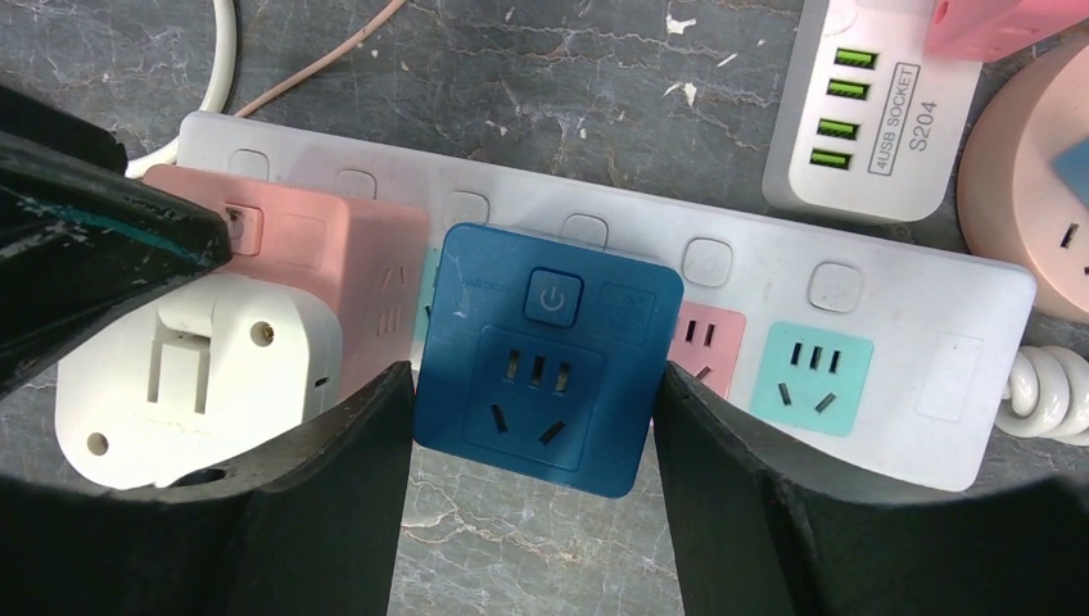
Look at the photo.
width across the blue cube plug at x=554, y=311 - 57 millimeters
